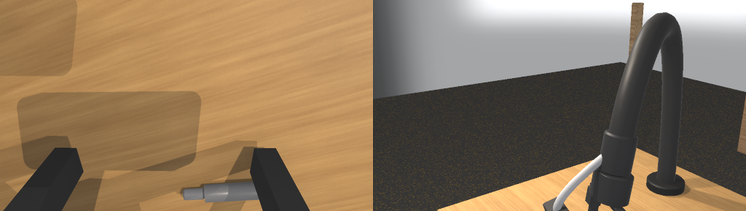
**Question:** From where this photo was taken, how far away is the plug at (222, 192)? Measure in m.
**Answer:** It's 0.109 m away.

**Question:** Measure the straight-line distance from the plug at (222, 192) to the spot at pixel (248, 23). Measure in m.
**Answer:** Close to 0.079 m.

**Question:** The spot at pixel (205, 34) — depth? Measure in m.
**Answer:** Somewhere near 0.094 m.

**Question:** Could you estimate how far the spot at pixel (222, 16) is from the camera? Measure in m.
**Answer:** 0.092 m, roughly.

